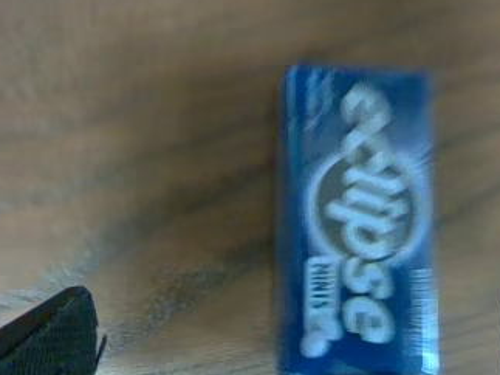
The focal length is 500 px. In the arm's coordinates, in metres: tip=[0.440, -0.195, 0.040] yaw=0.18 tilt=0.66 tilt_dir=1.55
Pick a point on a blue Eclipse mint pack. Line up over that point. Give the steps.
Blue Eclipse mint pack: at (356, 285)
Where the gripper would land: (273, 309)
Gap right in the image ~ 0.019 m
Gap up in the image ~ 0.007 m
Image right, in the arm's axes = (cos(yaw), sin(yaw)) = (cos(0.18), sin(0.18)) = (0.984, 0.179)
Image up, in the arm's axes = (-sin(yaw), cos(yaw)) = (-0.179, 0.984)
Move = gap right * image right + gap up * image up = 0.019 * (0.984, 0.179) + 0.007 * (-0.179, 0.984) = (0.017, 0.010) m
Target = tip + move = (0.440, -0.195) + (0.017, 0.010) = (0.457, -0.185) m
Length of the move = sqrt(0.017**2 + 0.010**2) = 0.01972 m
Lined up already (within 0.02 m)? 0.01972 < 0.02, so yes
